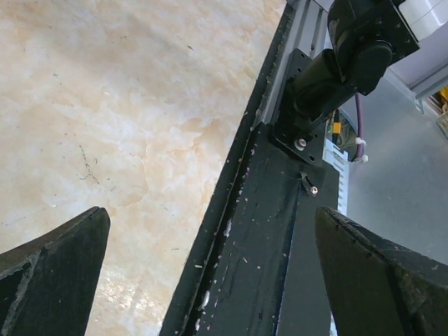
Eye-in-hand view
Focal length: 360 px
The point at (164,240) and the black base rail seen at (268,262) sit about 9.4 centimeters from each other.
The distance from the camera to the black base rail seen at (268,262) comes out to 30.0 centimeters.
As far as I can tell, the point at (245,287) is 27.5 centimeters from the camera.
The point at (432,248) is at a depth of 46.4 centimeters.
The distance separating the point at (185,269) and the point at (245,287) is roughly 4.9 centimeters.
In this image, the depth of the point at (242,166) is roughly 34.6 centimeters.
